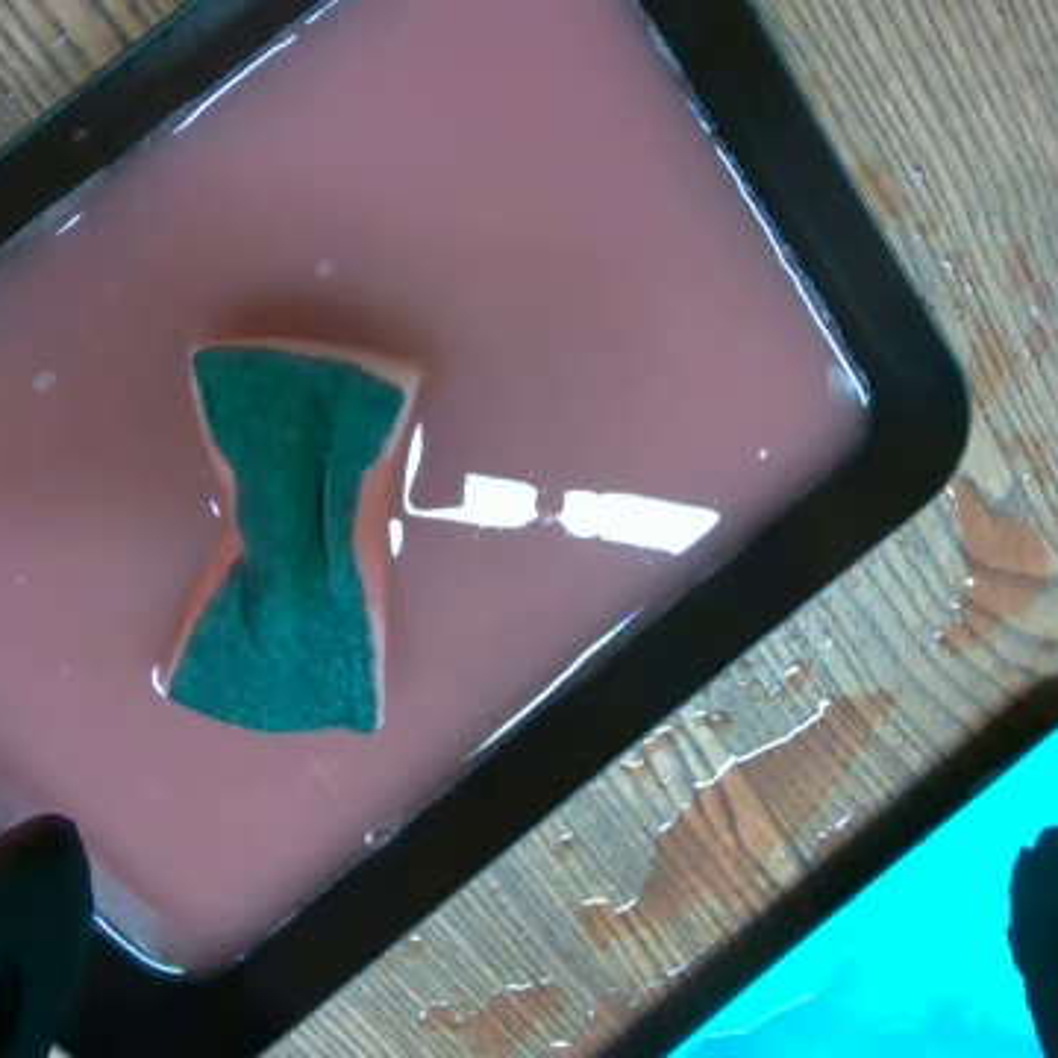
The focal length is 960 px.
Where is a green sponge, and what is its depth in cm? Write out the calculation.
Position in the image: (277, 665)
Opposite edges: (273, 731), (300, 356)
Span in the image = √((300 − 273)² + (731 − 356)²) = 376 px
Physical span ≈ 8.8 cm
Depth = focal length × physical span / span in the image = 960 × 8.8 / 376 = 22.5 cm
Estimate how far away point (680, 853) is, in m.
0.297
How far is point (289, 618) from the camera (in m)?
0.221
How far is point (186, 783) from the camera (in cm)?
24.9
